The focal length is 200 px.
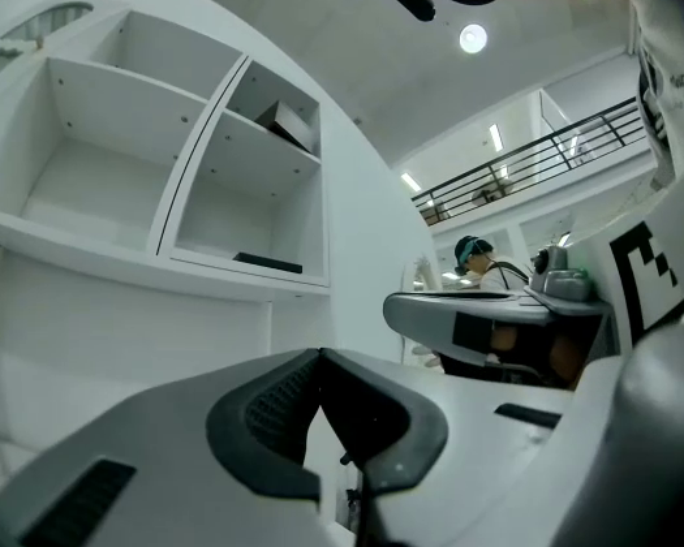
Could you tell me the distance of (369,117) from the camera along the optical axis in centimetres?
286.2

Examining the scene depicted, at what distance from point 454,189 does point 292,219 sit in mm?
4492

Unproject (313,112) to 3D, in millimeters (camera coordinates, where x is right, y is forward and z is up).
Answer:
(-92, 569, 577)

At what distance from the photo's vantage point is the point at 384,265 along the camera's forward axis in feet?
3.769

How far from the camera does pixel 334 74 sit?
2.103 meters

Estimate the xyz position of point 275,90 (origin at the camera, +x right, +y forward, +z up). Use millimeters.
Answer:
(-207, 468, 603)

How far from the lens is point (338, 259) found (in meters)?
0.844

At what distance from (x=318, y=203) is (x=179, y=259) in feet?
1.048

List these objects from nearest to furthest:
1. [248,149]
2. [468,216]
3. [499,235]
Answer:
[248,149]
[499,235]
[468,216]

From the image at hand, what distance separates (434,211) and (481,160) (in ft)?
4.868

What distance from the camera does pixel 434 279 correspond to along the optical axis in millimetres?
1482

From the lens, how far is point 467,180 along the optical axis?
3656mm

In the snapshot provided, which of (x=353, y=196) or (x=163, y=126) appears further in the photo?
(x=353, y=196)

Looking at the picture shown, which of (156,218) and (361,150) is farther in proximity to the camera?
(361,150)

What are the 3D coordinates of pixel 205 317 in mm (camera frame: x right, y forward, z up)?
(-346, 432, -119)

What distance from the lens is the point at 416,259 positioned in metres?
1.373

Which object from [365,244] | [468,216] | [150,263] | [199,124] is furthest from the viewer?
[468,216]

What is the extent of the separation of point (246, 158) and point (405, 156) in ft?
13.517

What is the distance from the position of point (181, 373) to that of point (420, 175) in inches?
191.32

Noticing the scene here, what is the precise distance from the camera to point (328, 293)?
0.387 metres

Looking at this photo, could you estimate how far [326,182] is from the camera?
0.453 meters

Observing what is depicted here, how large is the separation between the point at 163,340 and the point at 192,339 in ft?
0.229

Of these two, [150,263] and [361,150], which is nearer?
[150,263]
